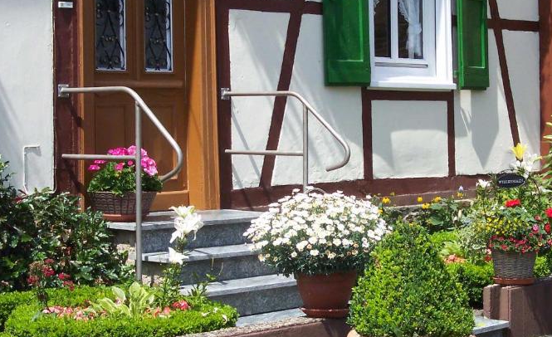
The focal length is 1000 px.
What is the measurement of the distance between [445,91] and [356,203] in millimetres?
4102

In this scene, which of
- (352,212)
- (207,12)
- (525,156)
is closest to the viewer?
(352,212)

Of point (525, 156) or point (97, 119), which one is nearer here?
point (97, 119)

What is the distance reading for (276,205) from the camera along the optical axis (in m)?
5.71

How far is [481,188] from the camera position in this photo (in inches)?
331

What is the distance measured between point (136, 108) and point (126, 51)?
5.26ft

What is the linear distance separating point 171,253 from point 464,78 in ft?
16.2

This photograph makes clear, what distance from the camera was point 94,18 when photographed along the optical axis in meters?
7.19

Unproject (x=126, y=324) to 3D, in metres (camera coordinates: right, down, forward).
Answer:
(-0.74, 0.77, 5.02)

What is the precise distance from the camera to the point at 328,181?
336 inches

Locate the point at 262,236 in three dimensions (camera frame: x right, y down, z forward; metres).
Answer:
(-0.07, 0.37, 5.52)

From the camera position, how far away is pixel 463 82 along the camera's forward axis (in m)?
9.46

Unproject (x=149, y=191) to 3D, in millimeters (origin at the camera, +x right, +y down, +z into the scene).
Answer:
(-860, 155, 6909)

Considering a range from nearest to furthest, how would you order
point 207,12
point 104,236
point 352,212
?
point 352,212 → point 104,236 → point 207,12

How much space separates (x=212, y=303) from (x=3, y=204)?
168cm

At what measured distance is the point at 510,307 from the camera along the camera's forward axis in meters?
6.74

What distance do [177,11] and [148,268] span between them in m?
2.25

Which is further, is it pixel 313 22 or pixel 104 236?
pixel 313 22

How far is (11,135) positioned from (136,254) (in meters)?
1.35

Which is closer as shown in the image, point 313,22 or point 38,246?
point 38,246

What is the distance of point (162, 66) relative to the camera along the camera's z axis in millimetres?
7765

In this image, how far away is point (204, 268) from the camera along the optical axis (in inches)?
256

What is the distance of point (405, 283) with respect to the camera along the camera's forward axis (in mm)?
4715
